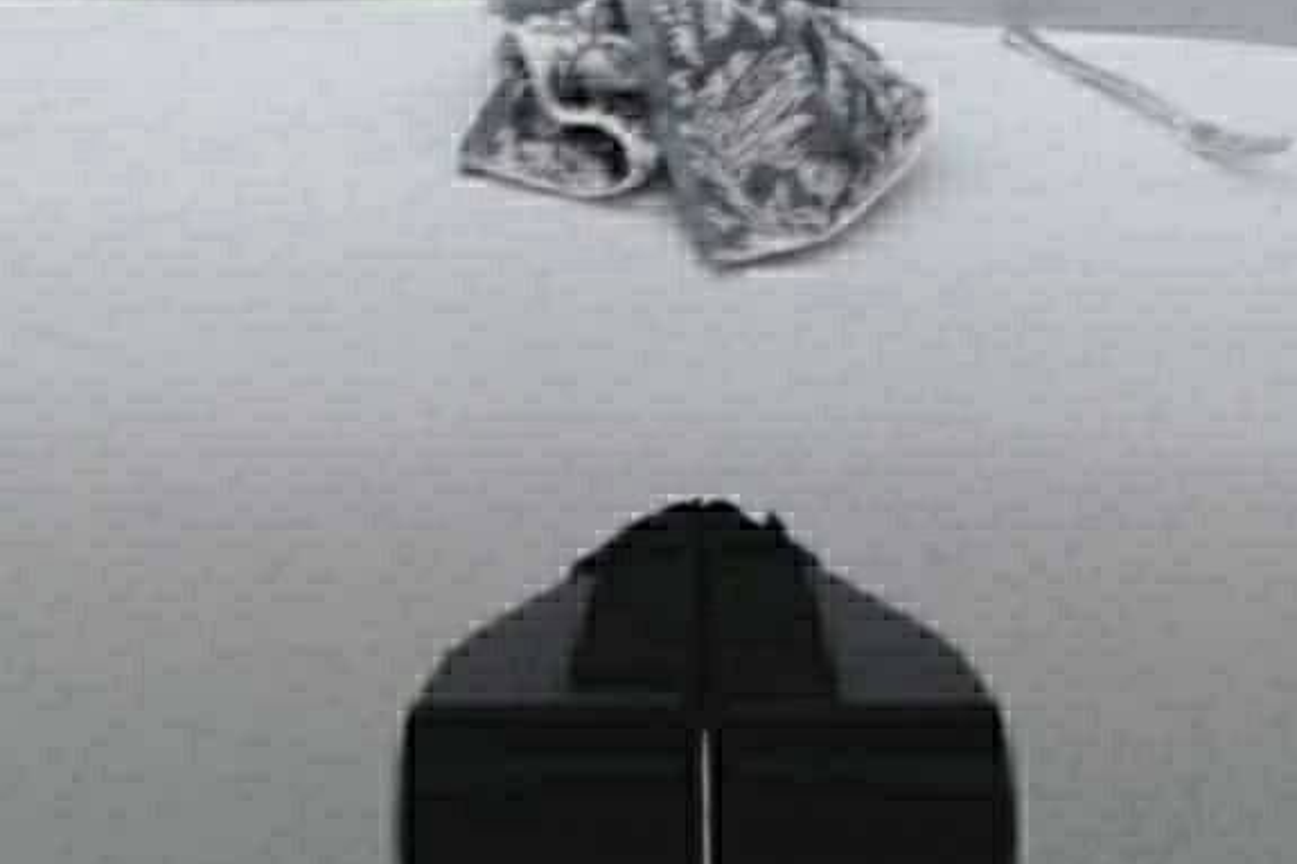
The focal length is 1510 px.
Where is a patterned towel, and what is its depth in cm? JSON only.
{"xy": [779, 125], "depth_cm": 75.5}
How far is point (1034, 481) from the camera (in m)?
0.669
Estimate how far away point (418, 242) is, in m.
0.714
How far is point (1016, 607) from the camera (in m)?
0.626
